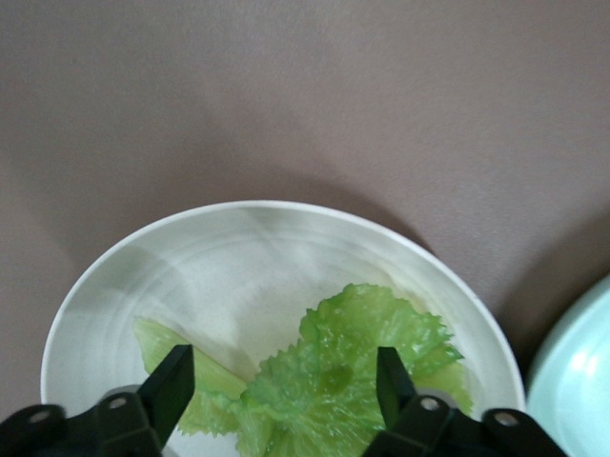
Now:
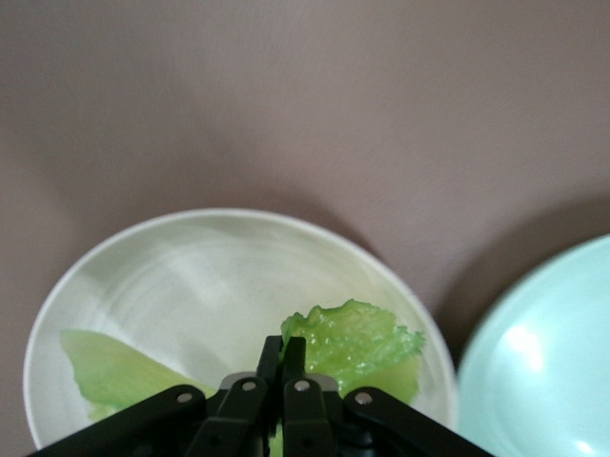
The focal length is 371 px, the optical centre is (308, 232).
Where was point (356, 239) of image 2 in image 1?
[403, 235]
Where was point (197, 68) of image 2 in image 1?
[222, 41]
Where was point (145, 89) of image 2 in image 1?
[164, 67]
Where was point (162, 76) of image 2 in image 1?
[183, 52]
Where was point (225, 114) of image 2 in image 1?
[254, 94]
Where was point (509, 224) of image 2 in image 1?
[582, 216]
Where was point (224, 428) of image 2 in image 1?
on the gripper
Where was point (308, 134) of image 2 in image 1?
[349, 116]
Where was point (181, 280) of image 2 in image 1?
[207, 281]
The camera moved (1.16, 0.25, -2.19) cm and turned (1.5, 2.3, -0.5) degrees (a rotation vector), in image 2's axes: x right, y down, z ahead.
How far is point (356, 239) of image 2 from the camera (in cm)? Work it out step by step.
Same point in image 1: (403, 235)
Lens distortion: small
Corrected for the turn = (403, 235) rotated by (-1.5, -2.3, 0.5) degrees = (387, 245)
Disparity in x = 387 - 356 = 31 px
Pixels from centre = 387 - 308 = 79 px
Depth = (focal length * move right - pixels from centre * move ahead) / disparity = (371 * 1.16 - 79 * (-2.19)) / 31 = (430.36 - (-173.01)) / 31 = 603.37 / 31 = 19.5 cm
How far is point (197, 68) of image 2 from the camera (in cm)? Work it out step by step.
Same point in image 1: (222, 41)
Lens distortion: small
Corrected for the turn = (222, 41) rotated by (-1.5, -2.3, 0.5) degrees = (209, 50)
Disparity in y = 50 - 68 = -18 px
Pixels from centre = 50 - 232 = -182 px
Depth = (focal length * move down - pixels from centre * move ahead) / disparity = (371 * 0.25 - (-182) * (-2.19)) / (-18) = (92.75 - 398.58) / (-18) = -305.83 / (-18) = 17.0 cm
